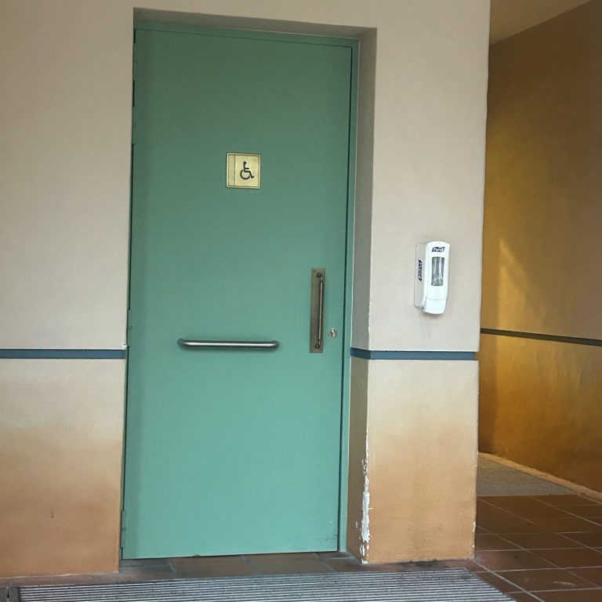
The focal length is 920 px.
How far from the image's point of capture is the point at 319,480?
4.46 meters

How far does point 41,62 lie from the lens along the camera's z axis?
3.95 meters

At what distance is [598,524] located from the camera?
5.33m

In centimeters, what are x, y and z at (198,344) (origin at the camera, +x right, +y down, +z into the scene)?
(-47, 20, 425)

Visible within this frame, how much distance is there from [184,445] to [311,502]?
0.68 meters

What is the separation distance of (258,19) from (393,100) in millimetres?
718

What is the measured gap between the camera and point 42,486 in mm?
3967

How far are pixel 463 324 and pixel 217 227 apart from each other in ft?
4.14

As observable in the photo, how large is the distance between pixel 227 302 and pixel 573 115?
11.7ft

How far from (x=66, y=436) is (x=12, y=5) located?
6.11ft

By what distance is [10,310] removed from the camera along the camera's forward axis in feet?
12.9

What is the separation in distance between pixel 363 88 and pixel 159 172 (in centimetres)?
105

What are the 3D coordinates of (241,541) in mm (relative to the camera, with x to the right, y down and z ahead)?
(-285, 1144, 4375)

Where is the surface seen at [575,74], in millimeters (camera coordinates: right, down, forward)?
(1982, -1637, 6629)

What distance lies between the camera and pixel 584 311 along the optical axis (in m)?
6.47

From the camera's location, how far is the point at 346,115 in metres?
4.45

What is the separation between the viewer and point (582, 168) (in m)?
6.54

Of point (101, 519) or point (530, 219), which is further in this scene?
point (530, 219)

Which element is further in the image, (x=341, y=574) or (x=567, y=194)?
(x=567, y=194)

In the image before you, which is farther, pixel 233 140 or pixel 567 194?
pixel 567 194

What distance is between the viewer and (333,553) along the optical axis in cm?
446
